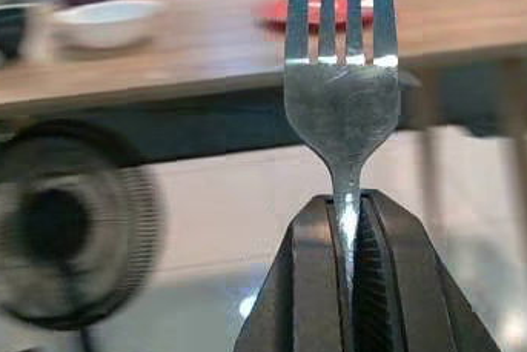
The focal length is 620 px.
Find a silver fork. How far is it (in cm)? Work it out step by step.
Position in the image: (341, 102)
Edge pixels: (285, 92), (398, 92)
Size in pixels = 398 - 285 = 113 px
True size ≈ 2.2 cm
Depth = focal length × true size / size in pixels = 620 × 2.2 / 113 = 12.1 cm
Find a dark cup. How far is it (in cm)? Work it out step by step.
Position in the image: (3, 25)
Edge pixels: (0, 8), (9, 60)
Size in pixels = √((9 - 0)² + (60 - 8)²) = 53 px
True size ≈ 7.4 cm
Depth = focal length × true size / size in pixels = 620 × 7.4 / 53 = 86.6 cm
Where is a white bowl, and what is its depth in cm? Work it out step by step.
Position in the image: (119, 23)
Edge pixels: (59, 31), (150, 19)
Size in pixels = √((150 - 59)² + (31 - 19)²) = 92 px
True size ≈ 13.6 cm
Depth = focal length × true size / size in pixels = 620 × 13.6 / 92 = 91.7 cm
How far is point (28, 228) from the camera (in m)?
0.91
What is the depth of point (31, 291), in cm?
89.7
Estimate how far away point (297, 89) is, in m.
0.12
